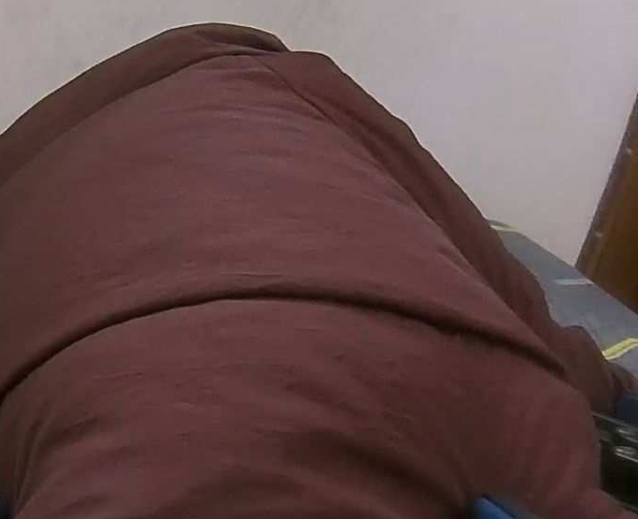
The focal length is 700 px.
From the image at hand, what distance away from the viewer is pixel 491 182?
0.79 meters

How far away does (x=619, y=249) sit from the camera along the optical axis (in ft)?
3.35

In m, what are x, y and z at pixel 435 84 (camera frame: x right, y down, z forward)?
(0.118, -0.176, 0.682)

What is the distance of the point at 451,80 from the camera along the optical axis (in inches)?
27.26

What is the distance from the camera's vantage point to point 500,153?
781 millimetres

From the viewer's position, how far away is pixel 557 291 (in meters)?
0.57

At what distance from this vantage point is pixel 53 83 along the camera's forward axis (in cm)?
46.3

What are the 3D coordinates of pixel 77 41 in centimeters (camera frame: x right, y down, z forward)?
(-16.7, -15.8, 46.1)

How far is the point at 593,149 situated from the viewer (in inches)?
35.17

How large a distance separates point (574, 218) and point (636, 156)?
0.15 meters

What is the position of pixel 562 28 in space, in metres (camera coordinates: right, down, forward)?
(0.291, -0.276, 0.762)

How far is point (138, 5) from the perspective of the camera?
1.564 ft

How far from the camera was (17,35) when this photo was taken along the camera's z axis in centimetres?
43.3
